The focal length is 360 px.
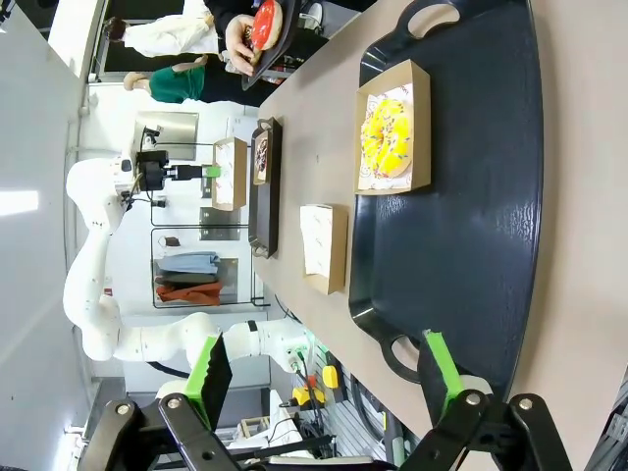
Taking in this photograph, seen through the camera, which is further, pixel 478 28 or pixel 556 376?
pixel 478 28

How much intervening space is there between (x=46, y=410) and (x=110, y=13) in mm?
4986

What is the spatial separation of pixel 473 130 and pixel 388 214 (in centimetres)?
16.9

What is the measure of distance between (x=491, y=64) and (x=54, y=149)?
431.1 centimetres

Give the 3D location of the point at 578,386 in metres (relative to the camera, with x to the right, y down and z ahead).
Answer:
(0.200, 0.108, 0.202)

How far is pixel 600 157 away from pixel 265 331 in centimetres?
104.7

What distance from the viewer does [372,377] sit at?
0.495 m

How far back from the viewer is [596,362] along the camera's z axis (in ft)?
0.625

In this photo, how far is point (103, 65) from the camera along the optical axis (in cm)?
407.1

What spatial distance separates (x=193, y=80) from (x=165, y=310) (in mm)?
2927

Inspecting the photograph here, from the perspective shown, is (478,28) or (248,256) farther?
(248,256)

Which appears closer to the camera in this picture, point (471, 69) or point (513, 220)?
point (513, 220)

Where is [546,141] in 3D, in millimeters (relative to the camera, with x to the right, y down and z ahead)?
(185, -82, 234)

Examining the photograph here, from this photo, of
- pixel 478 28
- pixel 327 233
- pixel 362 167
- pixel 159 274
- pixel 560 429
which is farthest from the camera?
pixel 159 274

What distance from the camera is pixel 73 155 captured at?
3.754 m

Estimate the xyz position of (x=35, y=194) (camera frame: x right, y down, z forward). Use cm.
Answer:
(-277.3, -48.8, 274.6)

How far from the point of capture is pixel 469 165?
31.6 centimetres

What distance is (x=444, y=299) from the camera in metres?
0.353

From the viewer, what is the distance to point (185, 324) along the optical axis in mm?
1046

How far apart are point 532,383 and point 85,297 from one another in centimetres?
92.9

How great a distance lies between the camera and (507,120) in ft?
0.874

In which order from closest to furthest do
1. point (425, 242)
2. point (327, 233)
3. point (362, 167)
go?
point (425, 242)
point (362, 167)
point (327, 233)

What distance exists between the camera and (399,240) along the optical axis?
42.5 cm
